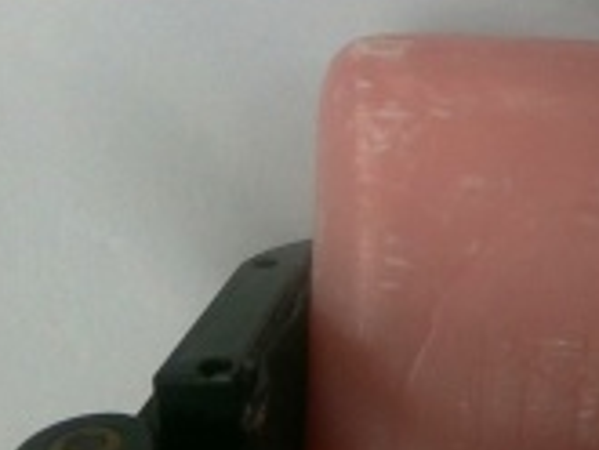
Could you check if the spot at pixel (x=128, y=59) is closer to the camera than 0.068 m?
=> no
What's the z-distance of the spot at pixel (x=259, y=306) from the camera?
=> ~0.078 m
I need to know: is the spot at pixel (x=201, y=346) over 0.035 m from the camera?
=> yes
What's the z-distance of the spot at pixel (x=368, y=368) from the camera?
=> ~0.071 m
How far is the spot at pixel (x=357, y=255) from me, looking through this camera?
=> ~0.071 m
What's the camera depth reading for the spot at pixel (x=455, y=103)?
=> ~0.070 m
